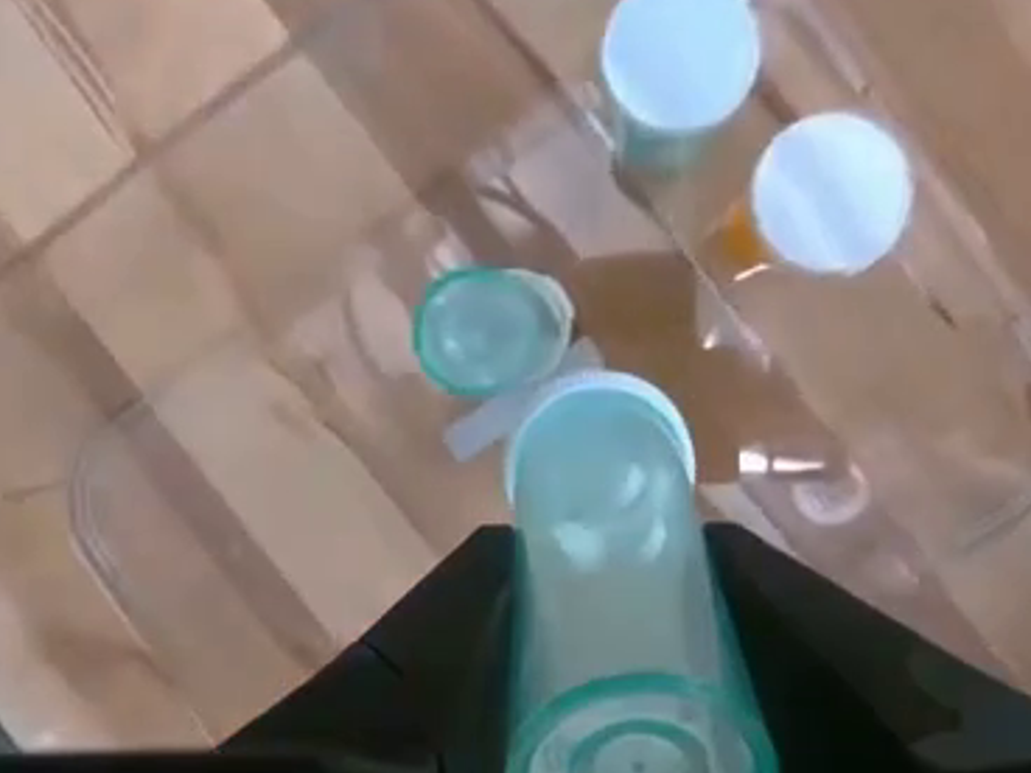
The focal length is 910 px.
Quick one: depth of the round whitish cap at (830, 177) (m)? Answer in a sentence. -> From the lens, the round whitish cap at (830, 177) is about 0.148 meters away.
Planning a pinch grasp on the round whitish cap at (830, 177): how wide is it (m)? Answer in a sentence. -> From the image, the width of the round whitish cap at (830, 177) is estimated at 0.026 meters.
